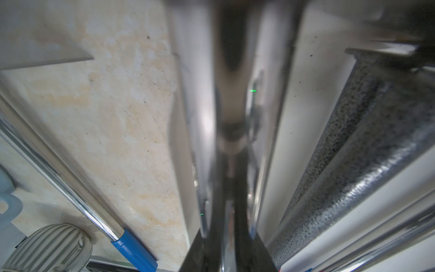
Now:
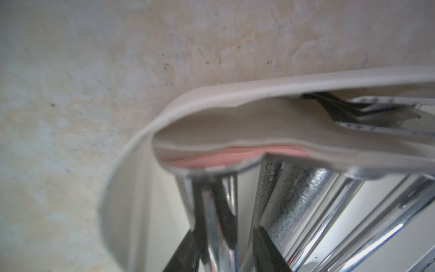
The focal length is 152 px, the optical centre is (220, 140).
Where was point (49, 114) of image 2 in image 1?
[143, 45]
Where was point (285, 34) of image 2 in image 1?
out of view
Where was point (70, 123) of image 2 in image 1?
[155, 58]
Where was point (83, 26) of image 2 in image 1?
out of view
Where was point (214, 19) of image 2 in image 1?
out of view
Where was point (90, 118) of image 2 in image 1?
[170, 56]
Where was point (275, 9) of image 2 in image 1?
out of view
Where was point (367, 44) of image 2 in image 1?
out of view
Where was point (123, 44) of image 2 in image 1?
out of view
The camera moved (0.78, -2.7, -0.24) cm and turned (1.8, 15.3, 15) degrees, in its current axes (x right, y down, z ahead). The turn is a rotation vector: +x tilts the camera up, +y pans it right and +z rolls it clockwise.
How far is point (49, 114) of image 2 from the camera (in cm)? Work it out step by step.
In image 1: (143, 45)
Lens distortion: small, but non-square pixels can throw off triangulation
Depth ≈ 9.9 cm
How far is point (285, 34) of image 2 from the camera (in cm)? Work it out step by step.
In image 1: out of view, so can't triangulate
Depth ≈ 10.5 cm
